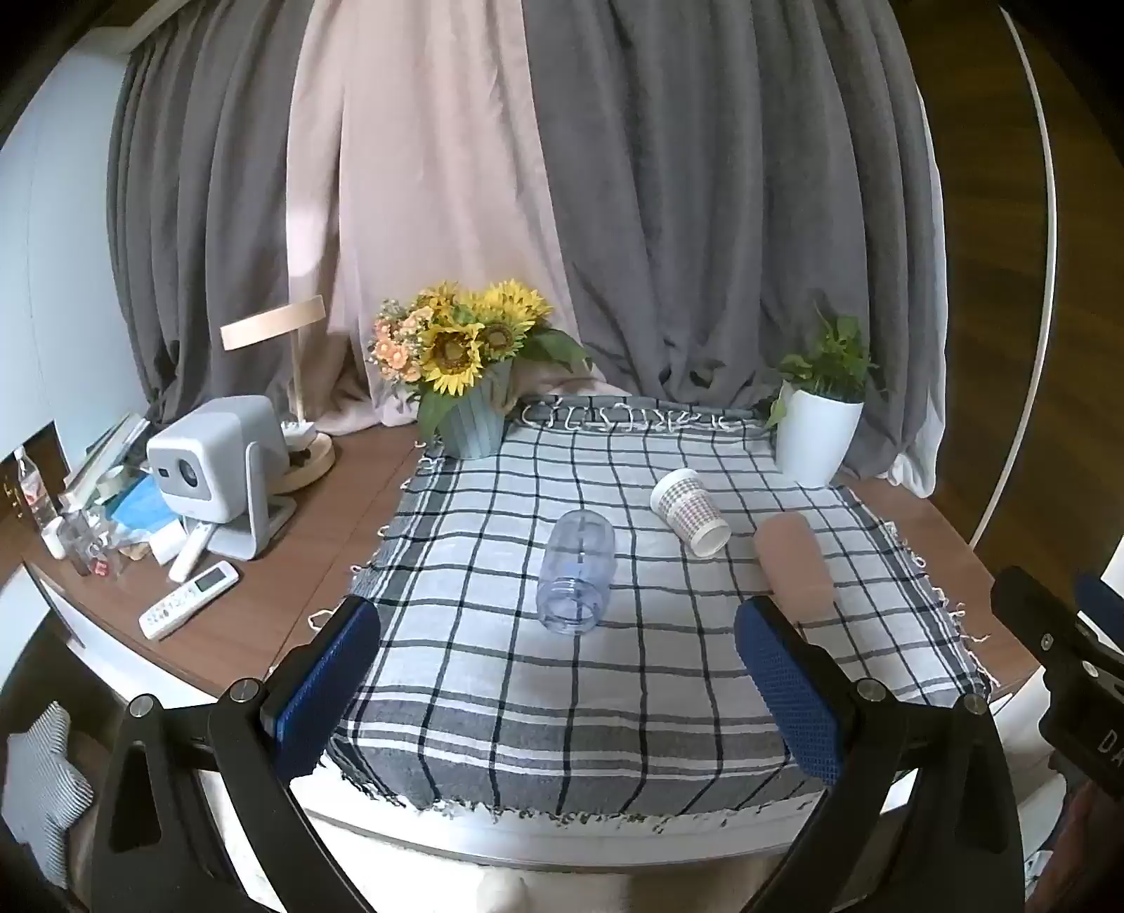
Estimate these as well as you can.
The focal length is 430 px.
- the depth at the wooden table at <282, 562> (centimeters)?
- Depth: 46.9 centimeters.
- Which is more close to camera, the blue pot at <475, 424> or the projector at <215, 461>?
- The projector is nearer the lens.
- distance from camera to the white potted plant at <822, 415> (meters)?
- It's roughly 0.546 meters from the lens.
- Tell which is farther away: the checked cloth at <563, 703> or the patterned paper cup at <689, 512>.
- That would be the patterned paper cup.
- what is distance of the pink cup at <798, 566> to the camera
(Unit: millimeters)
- Its depth is about 389 millimeters.
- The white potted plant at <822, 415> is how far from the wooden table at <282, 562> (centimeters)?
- My estimate is 77.8 centimeters.
